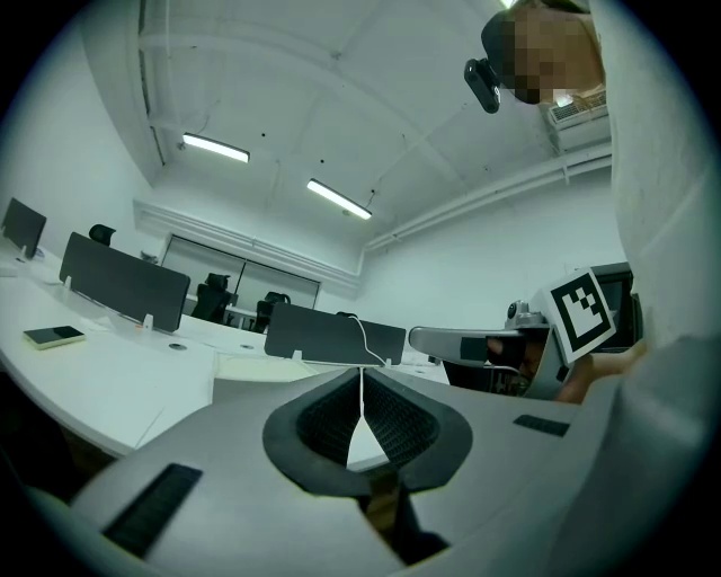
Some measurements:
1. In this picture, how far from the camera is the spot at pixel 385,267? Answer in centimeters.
Roughly 371.8 cm from the viewpoint.
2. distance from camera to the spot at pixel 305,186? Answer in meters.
Roughly 2.960 m.
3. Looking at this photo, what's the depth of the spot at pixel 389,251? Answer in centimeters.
It's about 377.9 cm away.
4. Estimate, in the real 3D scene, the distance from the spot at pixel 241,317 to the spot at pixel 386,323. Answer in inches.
Around 105.0 in.
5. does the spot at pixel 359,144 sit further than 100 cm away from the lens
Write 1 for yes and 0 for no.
1
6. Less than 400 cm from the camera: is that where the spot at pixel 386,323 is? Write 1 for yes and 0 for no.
1
